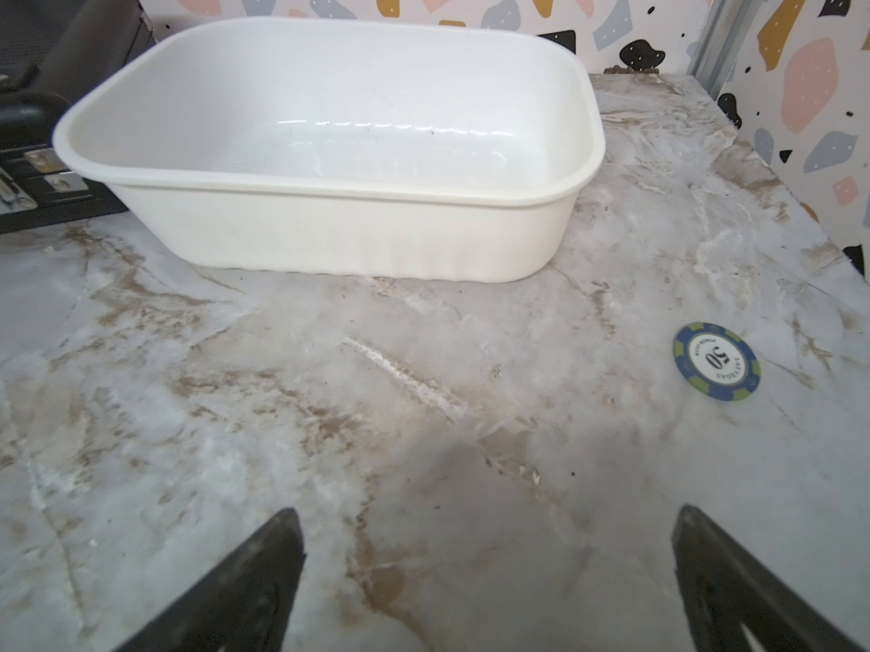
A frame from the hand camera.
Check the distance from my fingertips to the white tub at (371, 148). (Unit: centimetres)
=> about 25.9 centimetres
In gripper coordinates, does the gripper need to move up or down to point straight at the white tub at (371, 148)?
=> up
